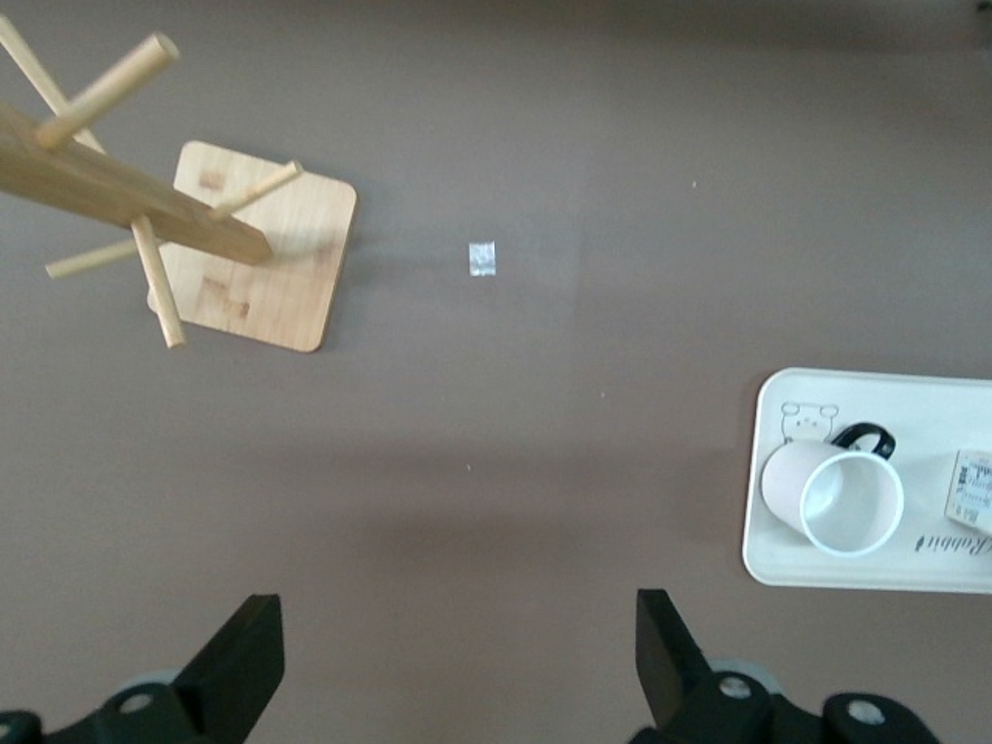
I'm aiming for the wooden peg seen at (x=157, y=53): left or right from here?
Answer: Left
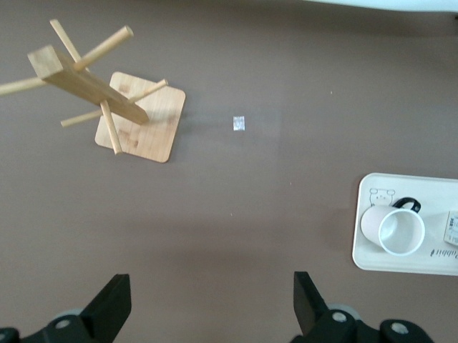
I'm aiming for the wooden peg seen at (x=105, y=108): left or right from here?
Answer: Left
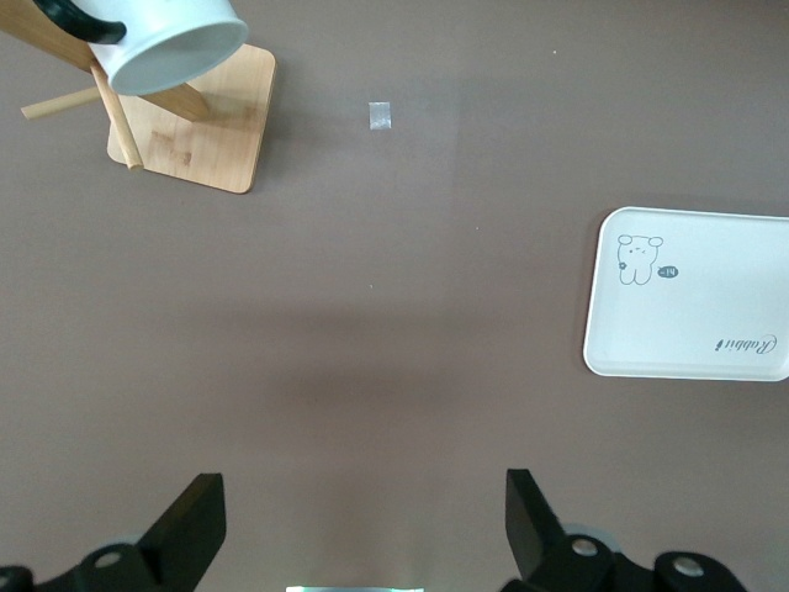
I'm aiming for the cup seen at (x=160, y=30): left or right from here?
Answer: Left
